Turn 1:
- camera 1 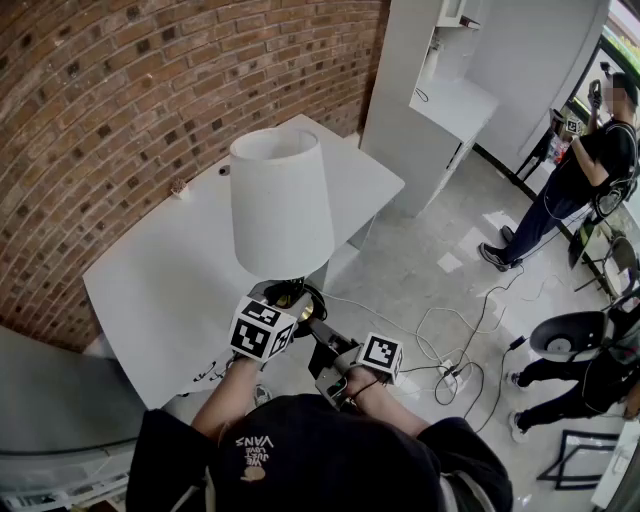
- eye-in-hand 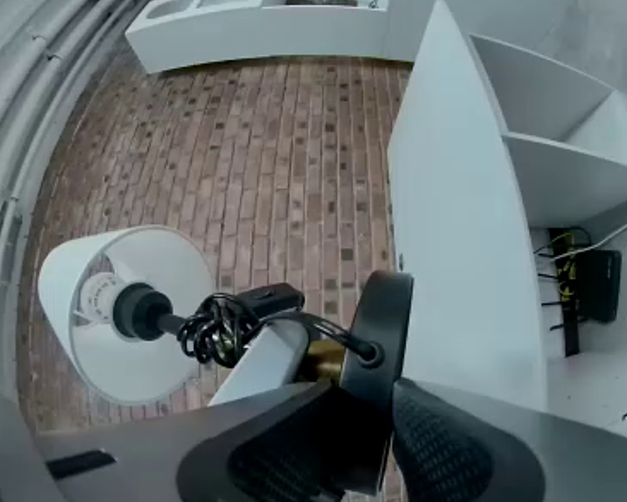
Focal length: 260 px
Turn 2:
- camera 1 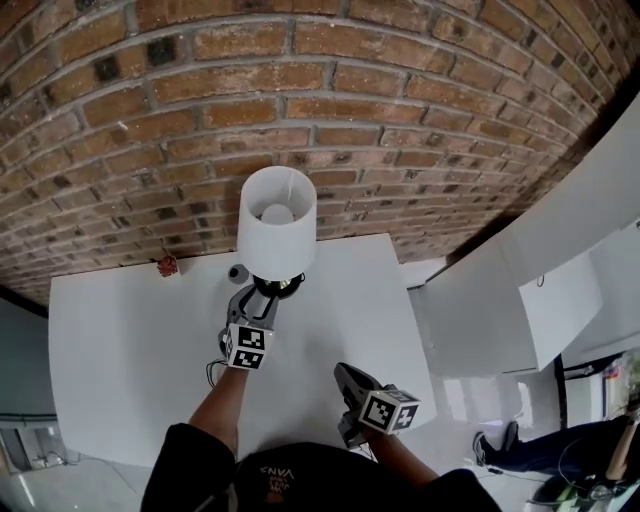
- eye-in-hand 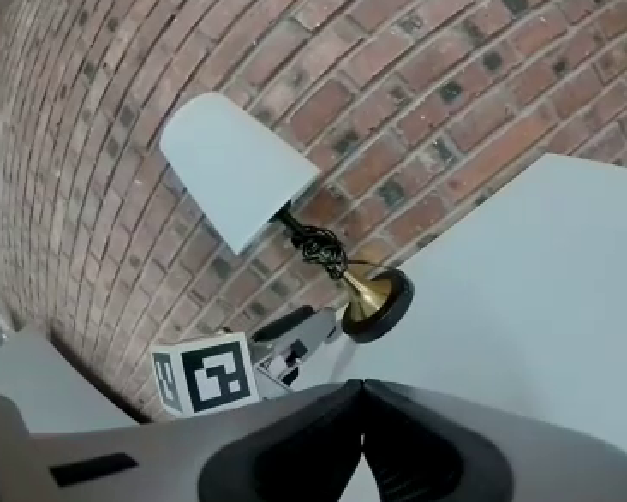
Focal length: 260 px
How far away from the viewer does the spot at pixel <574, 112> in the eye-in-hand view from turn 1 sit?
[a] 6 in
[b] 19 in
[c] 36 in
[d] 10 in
[b] 19 in
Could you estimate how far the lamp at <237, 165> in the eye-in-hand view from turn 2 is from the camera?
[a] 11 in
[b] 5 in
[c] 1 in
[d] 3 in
[a] 11 in
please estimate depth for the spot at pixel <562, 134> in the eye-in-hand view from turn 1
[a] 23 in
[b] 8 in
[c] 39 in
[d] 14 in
[a] 23 in
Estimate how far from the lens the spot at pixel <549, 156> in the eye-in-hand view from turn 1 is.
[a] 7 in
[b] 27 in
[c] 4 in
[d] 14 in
[d] 14 in
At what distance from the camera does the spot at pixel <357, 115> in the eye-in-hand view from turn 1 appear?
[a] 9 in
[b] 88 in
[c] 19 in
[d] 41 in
[d] 41 in
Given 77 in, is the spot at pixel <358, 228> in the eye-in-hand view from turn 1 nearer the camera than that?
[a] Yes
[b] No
[a] Yes
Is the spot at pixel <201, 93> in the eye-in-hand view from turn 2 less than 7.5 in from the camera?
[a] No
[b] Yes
[a] No
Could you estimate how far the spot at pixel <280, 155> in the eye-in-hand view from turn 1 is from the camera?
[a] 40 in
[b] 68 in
[a] 40 in
